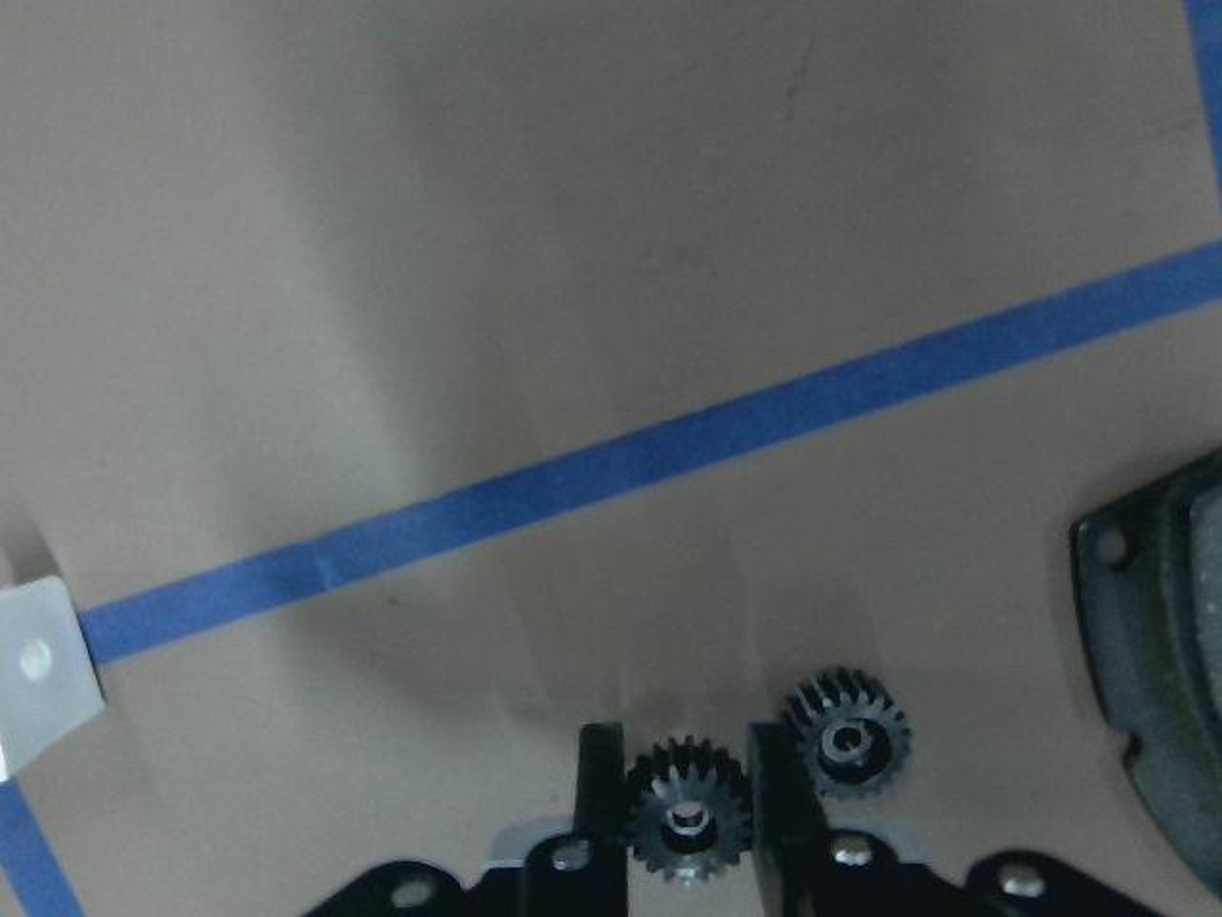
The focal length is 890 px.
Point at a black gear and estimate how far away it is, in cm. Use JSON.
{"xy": [850, 730], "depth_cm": 16.2}
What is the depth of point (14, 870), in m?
0.161
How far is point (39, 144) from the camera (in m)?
0.138
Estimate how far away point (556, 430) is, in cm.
15.2
